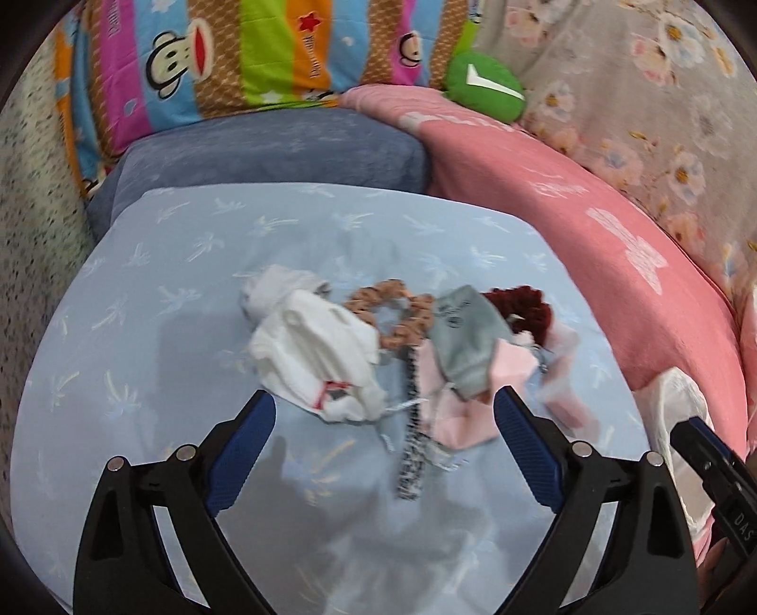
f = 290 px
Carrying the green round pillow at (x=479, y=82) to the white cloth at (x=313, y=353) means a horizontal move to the left in the frame.
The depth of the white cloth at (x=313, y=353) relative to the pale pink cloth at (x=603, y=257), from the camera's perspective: closer.
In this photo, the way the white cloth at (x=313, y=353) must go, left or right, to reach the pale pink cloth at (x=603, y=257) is right.
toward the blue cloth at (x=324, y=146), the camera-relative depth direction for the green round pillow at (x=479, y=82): closer
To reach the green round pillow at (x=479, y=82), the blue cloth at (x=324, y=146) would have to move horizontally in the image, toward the right.
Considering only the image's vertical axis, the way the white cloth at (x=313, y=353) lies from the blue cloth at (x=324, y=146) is down.
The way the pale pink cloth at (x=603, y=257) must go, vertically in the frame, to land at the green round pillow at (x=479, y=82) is up.
